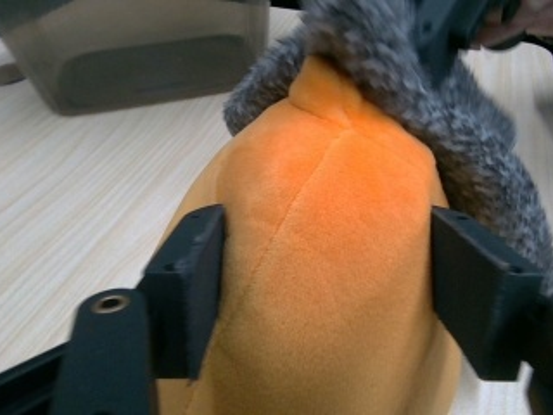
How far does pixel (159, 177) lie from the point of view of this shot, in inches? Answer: 10.8
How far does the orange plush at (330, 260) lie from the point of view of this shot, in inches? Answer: 3.2
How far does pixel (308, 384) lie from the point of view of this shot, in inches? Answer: 3.0
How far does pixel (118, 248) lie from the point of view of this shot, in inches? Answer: 9.2
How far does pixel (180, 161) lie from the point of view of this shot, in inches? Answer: 11.2
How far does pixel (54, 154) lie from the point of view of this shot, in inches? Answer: 11.6
